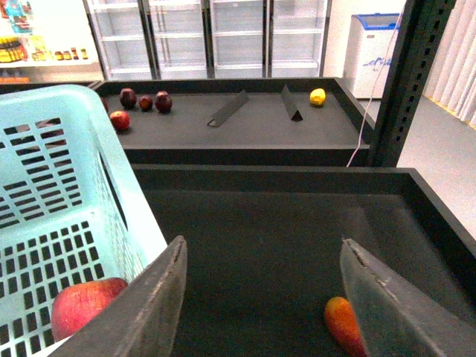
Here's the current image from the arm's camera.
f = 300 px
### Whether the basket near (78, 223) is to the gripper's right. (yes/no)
no

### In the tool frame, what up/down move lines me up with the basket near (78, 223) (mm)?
You'd move 187 mm down.

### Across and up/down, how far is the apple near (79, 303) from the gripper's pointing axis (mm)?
You'd move 159 mm to the left and 170 mm down.

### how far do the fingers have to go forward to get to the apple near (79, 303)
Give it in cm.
The apple near (79, 303) is 10.8 cm ahead.

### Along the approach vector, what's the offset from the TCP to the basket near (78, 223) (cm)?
Something like 25.1 cm.

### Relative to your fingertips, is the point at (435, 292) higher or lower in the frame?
The point at (435, 292) is lower in the frame.

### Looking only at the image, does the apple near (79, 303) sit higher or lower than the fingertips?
In the image, the apple near (79, 303) appears lower than the fingertips.

